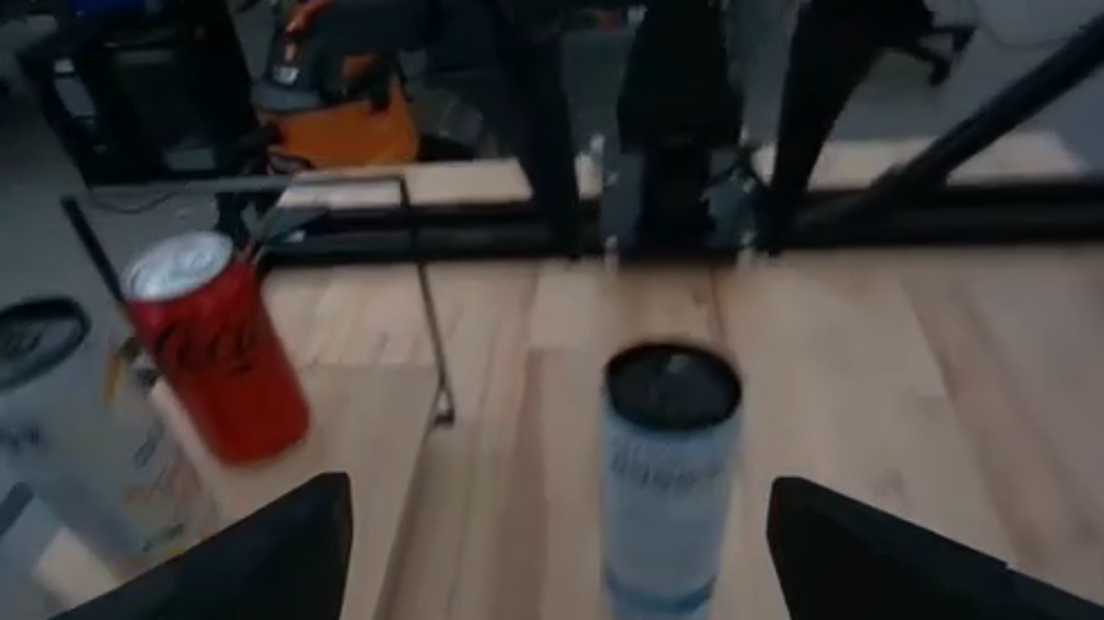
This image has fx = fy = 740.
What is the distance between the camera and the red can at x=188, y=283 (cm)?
35.1 cm
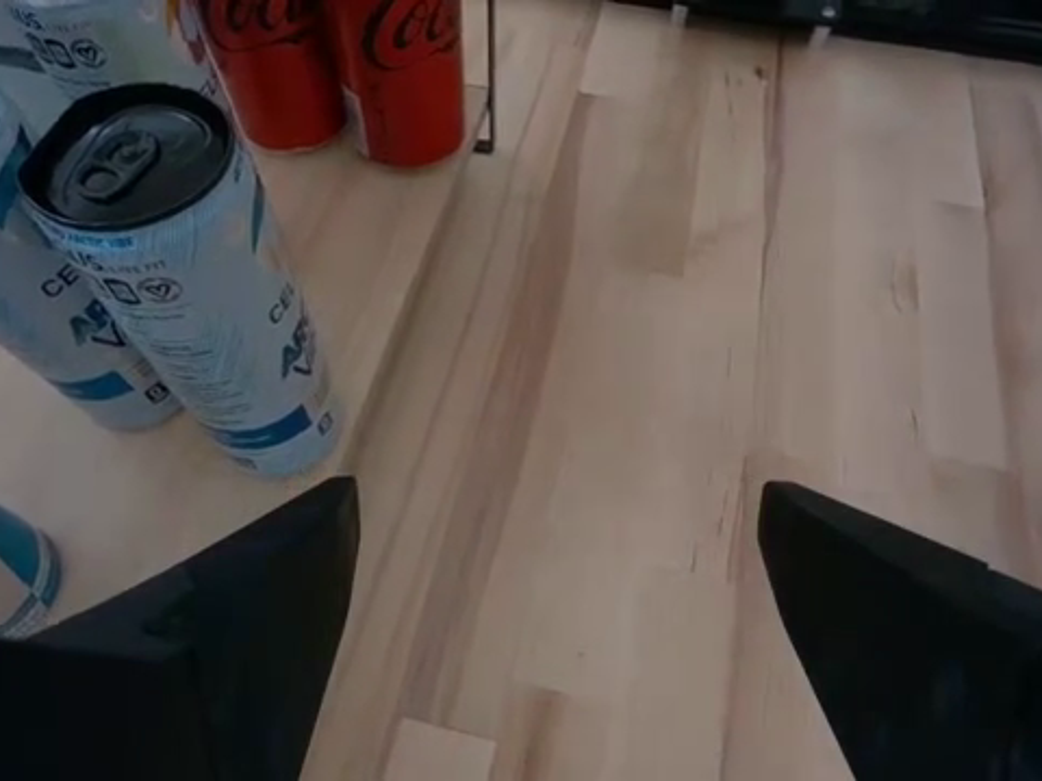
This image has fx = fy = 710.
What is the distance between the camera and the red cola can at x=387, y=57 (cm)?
34.0 cm
